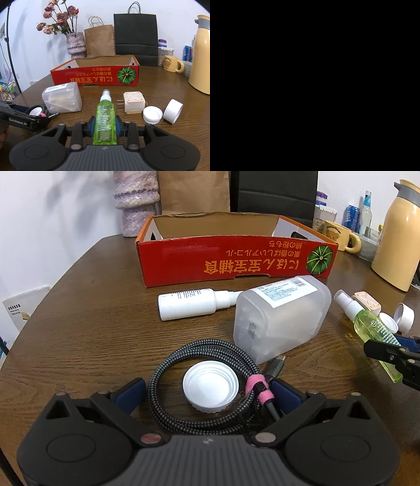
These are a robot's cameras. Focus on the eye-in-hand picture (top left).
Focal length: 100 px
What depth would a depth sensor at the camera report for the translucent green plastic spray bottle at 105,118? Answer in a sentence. The image puts the translucent green plastic spray bottle at 105,118 at a depth of 11.9 centimetres.
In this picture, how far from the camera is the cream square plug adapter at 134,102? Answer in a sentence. Seen from the camera, the cream square plug adapter at 134,102 lies at a depth of 18.8 centimetres.
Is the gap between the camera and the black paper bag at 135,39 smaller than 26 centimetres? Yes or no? no
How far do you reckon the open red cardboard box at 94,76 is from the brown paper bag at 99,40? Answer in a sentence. As the crow flies, the open red cardboard box at 94,76 to the brown paper bag at 99,40 is 38.5 centimetres.
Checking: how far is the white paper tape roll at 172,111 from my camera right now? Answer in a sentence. The white paper tape roll at 172,111 is at a depth of 14.4 centimetres.
